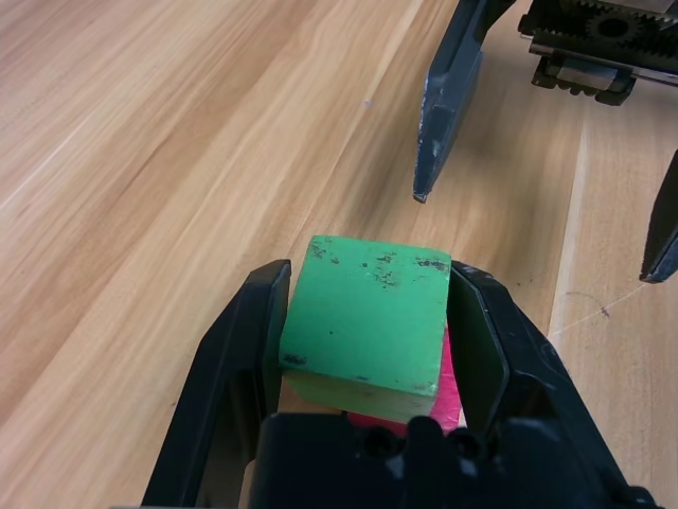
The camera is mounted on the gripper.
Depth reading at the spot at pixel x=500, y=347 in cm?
8.7
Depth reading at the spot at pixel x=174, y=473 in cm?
6.2
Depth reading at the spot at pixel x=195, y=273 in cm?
22.4
